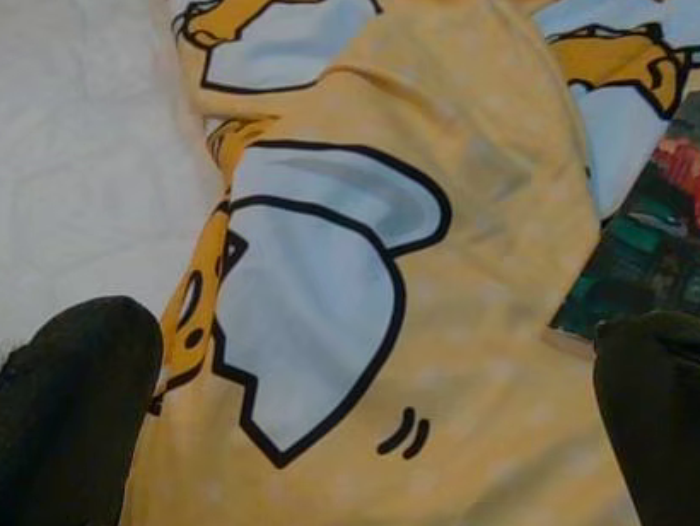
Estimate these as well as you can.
(1) Give me the range from the camera to the point at column 101, row 23.
Solution: about 699mm
(2) Give me the range from the camera to the point at column 219, row 420.
Solution: about 298mm
(3) Give me the range from the camera to the point at column 354, row 163.
Solution: about 342mm
(4) Give me the range from the camera to the point at column 557, row 309.
Solution: about 314mm
